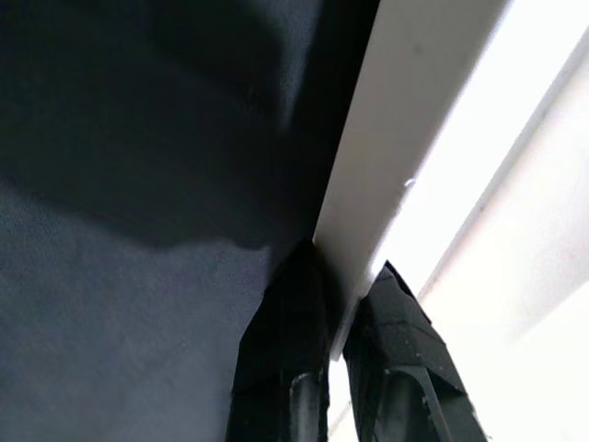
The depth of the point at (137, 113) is 7.7 cm.
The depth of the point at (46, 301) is 10.5 cm.
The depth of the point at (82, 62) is 7.0 cm.
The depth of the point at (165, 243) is 10.0 cm.
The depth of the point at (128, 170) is 8.5 cm.
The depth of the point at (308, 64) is 7.9 cm.
